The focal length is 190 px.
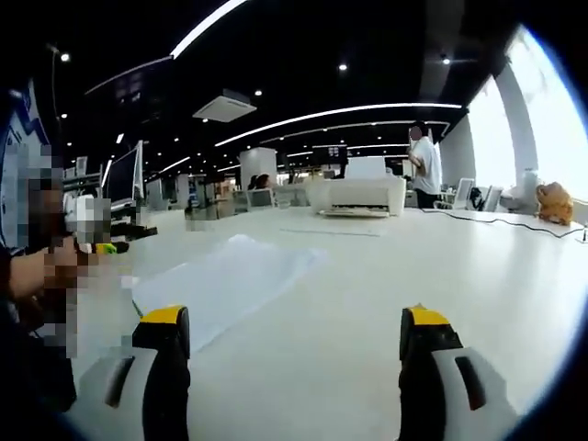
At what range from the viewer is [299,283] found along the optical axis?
0.246 metres

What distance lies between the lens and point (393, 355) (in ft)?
0.351

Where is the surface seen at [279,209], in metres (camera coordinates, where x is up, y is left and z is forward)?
(0.077, 0.085, 1.126)

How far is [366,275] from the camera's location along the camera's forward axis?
248 mm

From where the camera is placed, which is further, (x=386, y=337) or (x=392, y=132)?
(x=392, y=132)

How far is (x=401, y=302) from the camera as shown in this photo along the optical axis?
0.565 feet

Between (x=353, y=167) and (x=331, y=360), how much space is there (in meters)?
1.011

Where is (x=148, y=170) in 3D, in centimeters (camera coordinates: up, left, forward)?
(166.7, 461.0, 467.2)

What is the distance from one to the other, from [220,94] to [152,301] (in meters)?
3.298

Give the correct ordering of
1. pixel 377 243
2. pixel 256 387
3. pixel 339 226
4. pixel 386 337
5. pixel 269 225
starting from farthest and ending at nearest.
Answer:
pixel 269 225, pixel 339 226, pixel 377 243, pixel 386 337, pixel 256 387

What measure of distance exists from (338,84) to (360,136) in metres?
2.791

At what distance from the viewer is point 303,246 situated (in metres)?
0.404

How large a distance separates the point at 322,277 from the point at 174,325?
21.3 cm

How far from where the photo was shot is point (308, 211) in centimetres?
93.8

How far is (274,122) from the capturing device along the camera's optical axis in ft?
13.978

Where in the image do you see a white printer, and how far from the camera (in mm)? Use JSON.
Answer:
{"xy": [356, 195], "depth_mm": 759}

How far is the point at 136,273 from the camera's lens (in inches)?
10.55

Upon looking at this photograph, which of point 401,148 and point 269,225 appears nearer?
point 269,225
